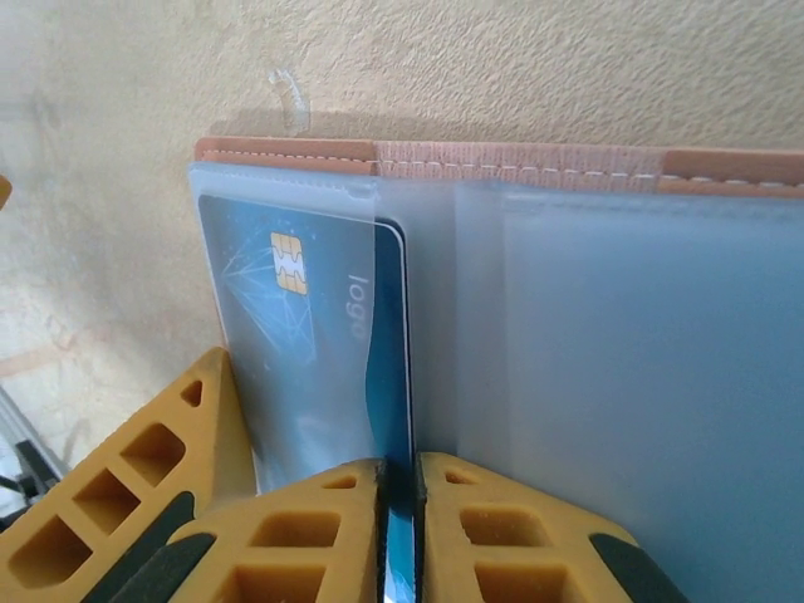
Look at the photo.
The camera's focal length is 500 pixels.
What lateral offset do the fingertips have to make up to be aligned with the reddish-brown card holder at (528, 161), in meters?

right by 0.018 m

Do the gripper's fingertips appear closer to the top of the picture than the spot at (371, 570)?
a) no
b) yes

b

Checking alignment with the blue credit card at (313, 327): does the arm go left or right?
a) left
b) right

a

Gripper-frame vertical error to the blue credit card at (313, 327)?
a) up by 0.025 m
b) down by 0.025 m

a

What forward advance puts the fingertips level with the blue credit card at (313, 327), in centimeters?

1.4 cm

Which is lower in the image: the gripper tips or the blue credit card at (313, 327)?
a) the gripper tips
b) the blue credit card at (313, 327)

a

